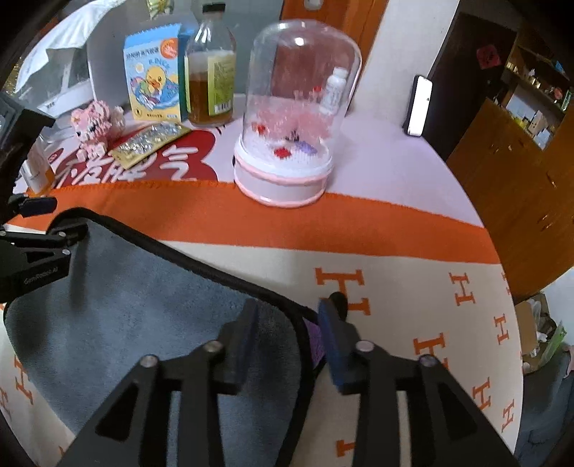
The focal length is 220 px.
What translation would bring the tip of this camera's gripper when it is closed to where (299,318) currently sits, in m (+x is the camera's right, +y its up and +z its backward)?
(0.006, -0.009, -0.006)

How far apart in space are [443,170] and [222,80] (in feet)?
1.496

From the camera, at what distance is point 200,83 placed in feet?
0.710

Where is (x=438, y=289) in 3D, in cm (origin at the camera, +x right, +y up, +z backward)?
(16.9, -4.8, -20.1)

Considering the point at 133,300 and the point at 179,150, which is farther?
the point at 179,150

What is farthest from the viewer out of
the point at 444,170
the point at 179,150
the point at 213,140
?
the point at 444,170

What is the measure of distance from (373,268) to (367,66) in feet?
1.407

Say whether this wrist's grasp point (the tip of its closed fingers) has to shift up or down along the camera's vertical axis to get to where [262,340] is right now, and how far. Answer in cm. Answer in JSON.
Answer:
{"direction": "down", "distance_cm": 2.3}

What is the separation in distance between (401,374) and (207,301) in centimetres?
12.5

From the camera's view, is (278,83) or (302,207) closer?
(278,83)

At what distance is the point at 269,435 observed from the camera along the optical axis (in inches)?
3.92

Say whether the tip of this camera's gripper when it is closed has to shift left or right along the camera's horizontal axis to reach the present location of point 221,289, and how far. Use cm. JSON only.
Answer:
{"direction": "left", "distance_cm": 4.7}

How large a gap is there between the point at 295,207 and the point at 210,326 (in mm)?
139

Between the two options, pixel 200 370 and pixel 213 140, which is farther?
pixel 213 140

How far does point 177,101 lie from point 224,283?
29.6 cm

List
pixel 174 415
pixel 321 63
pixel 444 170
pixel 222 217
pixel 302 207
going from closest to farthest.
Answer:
pixel 174 415
pixel 321 63
pixel 222 217
pixel 302 207
pixel 444 170

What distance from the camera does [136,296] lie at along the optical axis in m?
0.136

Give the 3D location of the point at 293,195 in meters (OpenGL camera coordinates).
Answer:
(0.006, 0.049, -0.207)

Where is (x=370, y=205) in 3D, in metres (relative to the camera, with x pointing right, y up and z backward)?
(0.098, 0.049, -0.246)

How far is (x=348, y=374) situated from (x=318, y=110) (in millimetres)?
181

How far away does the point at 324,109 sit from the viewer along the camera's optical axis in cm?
15.6

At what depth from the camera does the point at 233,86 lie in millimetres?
250

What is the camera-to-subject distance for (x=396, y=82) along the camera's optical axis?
0.347m

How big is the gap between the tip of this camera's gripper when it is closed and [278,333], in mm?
21

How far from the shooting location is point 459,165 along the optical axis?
1371mm

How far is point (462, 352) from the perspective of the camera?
16.3 cm

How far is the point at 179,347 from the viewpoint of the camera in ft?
0.407
